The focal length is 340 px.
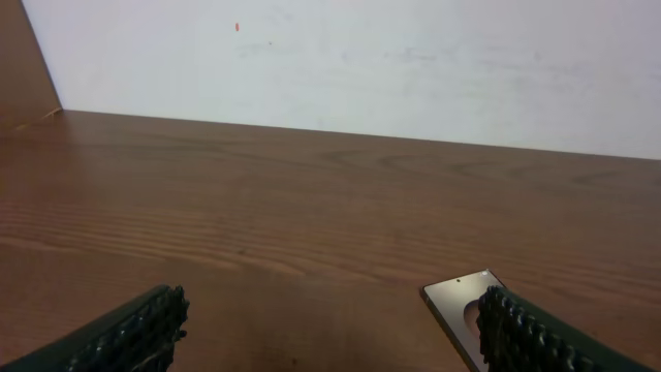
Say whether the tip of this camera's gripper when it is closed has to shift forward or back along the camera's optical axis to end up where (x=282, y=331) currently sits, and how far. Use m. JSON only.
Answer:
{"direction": "forward", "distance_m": 0.174}

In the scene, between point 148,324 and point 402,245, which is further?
point 402,245

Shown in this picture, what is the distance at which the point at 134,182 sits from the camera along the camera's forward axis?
438 millimetres

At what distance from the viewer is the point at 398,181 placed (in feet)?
1.579

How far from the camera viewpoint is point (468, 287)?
30.8 centimetres

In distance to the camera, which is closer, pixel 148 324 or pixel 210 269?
pixel 148 324

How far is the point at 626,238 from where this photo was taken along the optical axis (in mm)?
400

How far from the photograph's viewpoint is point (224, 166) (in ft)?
1.598

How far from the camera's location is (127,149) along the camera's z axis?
1.689ft

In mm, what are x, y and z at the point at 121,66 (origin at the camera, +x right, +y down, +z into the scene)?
(-371, -210, 581)

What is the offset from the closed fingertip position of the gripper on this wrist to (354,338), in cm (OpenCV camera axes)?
(1.8, 8.8, 17.2)

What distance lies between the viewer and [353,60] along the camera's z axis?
1.810 feet

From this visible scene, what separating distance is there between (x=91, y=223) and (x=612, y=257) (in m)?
0.575

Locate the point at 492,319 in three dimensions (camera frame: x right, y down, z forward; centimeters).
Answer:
(4.3, 3.6, 9.1)

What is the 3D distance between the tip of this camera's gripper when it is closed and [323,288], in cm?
22.2

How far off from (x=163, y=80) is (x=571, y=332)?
66.4 centimetres

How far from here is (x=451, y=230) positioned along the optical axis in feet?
1.283

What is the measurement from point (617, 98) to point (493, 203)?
333mm

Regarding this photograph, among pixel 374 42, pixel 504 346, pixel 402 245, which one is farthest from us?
pixel 374 42

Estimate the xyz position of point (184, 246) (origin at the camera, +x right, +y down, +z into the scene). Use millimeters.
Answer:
(-153, 62, 343)

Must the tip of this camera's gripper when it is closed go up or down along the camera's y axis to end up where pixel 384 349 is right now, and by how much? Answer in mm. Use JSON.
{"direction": "down", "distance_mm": 94}

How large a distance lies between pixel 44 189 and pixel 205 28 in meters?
0.327

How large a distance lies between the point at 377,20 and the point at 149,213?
425 millimetres

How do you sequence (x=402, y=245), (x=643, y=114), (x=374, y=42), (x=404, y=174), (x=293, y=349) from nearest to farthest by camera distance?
(x=293, y=349)
(x=402, y=245)
(x=404, y=174)
(x=374, y=42)
(x=643, y=114)

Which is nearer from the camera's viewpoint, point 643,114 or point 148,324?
point 148,324

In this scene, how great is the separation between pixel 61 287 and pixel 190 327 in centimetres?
12.8

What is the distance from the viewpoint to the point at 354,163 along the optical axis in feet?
1.696
